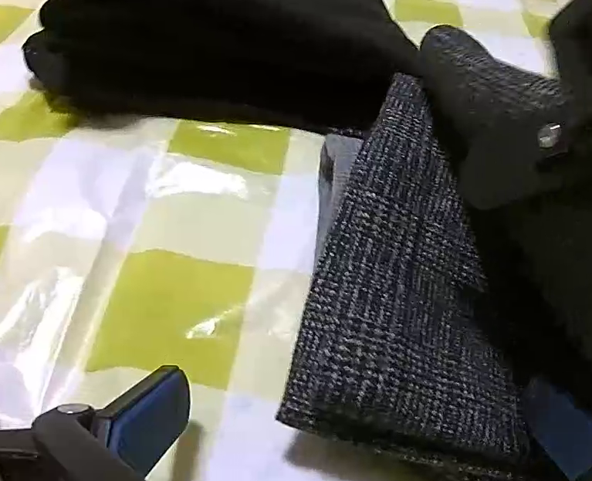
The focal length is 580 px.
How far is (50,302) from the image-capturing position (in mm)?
191

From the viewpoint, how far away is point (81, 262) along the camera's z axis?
0.678ft

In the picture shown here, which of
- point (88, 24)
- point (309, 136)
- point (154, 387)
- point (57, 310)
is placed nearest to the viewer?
point (154, 387)

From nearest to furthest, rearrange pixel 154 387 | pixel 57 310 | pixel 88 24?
pixel 154 387 < pixel 57 310 < pixel 88 24

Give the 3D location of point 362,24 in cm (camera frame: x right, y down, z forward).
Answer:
(3.1, -10.6, 26.7)

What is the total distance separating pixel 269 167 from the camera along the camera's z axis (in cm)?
25.2

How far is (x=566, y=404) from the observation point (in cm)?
10.4

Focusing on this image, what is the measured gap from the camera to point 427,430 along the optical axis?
0.126 meters

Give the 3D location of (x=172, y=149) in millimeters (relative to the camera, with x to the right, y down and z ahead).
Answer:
(-57, -41, 258)

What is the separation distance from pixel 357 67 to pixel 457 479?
0.175m

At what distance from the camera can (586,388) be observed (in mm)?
104

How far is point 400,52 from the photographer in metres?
0.247

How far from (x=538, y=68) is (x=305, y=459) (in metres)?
0.319

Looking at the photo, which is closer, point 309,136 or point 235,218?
point 235,218

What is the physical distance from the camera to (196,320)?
192 mm

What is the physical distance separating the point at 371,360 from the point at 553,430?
1.77 inches

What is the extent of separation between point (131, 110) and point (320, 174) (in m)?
0.107

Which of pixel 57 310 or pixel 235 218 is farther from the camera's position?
pixel 235 218

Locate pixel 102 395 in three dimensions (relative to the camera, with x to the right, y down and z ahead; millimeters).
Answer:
(-60, 47, 166)

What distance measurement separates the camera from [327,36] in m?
0.235

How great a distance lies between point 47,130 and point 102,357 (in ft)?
0.467

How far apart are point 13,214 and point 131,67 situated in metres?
0.085

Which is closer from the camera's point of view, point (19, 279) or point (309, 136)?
point (19, 279)
